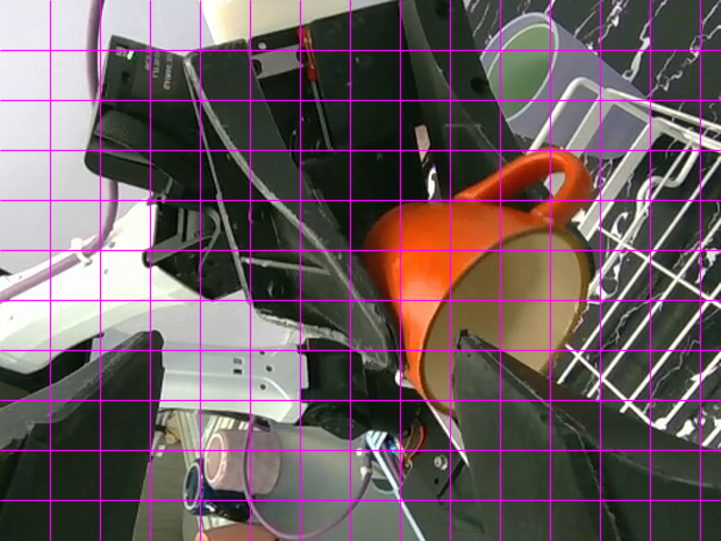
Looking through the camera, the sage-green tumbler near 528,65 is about 49.6 cm away.
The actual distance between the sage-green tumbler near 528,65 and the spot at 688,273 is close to 19.8 cm.
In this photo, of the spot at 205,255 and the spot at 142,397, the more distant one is the spot at 205,255.
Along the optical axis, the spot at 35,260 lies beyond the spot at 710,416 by 32.7 cm.
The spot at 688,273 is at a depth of 45.5 cm.
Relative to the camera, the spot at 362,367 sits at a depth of 59.8 cm.
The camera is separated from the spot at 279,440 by 88.5 cm.
